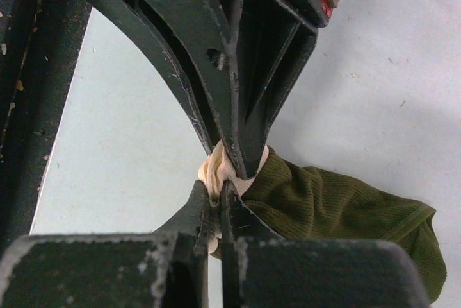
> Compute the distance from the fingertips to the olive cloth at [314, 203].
7.9 cm.
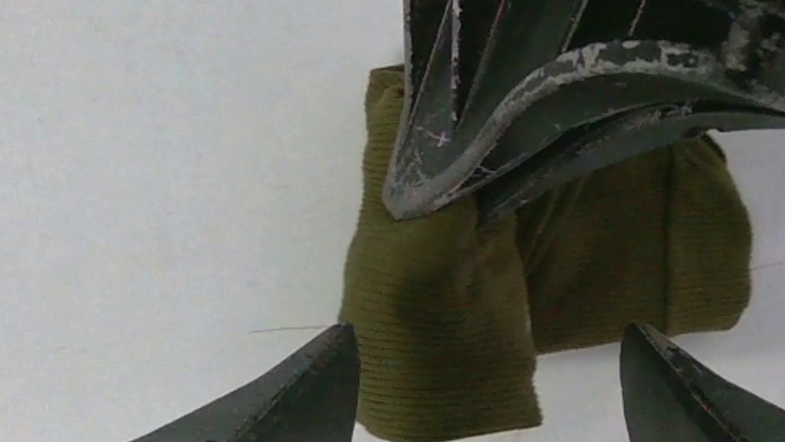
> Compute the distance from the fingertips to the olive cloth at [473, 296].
2.6 cm.
